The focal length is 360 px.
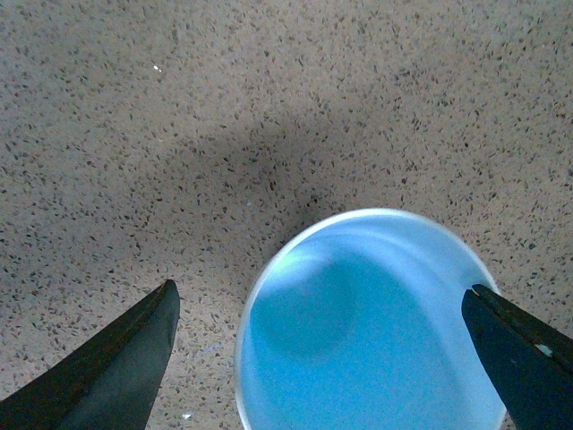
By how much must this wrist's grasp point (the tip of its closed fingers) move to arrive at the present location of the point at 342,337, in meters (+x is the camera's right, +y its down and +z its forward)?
(0.018, 0.035, 0.069)

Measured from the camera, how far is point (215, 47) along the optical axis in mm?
177

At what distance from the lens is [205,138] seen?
0.174 m

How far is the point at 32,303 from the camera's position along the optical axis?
0.167m

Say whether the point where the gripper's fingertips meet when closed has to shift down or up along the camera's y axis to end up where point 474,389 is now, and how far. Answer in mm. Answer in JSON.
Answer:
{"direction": "down", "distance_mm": 29}

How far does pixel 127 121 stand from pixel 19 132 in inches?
2.02

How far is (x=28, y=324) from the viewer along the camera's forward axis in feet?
0.548

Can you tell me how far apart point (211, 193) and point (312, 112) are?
0.064 m

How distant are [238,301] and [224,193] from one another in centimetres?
5.2

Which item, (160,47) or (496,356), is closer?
(496,356)

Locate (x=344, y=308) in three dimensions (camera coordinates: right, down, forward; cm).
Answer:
(2.8, 4.3, 17.2)

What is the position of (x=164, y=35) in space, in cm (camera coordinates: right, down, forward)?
(-6.0, -9.1, 17.6)

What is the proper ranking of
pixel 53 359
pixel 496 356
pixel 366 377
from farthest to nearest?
pixel 53 359 > pixel 366 377 > pixel 496 356

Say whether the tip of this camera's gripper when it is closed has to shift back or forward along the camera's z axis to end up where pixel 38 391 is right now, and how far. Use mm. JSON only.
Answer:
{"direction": "back", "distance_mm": 41}

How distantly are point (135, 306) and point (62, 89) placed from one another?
0.140 m

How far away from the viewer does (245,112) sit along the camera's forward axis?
17.6 centimetres

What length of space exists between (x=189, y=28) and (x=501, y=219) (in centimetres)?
18.5

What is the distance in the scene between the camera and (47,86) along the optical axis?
17.1 cm

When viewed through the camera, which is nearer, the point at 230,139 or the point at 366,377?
the point at 366,377

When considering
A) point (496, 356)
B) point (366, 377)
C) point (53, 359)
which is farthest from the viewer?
point (53, 359)

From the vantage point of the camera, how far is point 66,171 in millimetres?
170

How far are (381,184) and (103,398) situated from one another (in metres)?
0.147

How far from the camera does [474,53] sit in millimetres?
183

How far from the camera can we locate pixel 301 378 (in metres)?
0.159

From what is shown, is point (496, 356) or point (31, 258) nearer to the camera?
point (496, 356)

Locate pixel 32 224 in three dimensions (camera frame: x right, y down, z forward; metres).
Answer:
(-0.121, 0.002, 0.168)

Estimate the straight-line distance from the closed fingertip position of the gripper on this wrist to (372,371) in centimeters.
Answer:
6.5
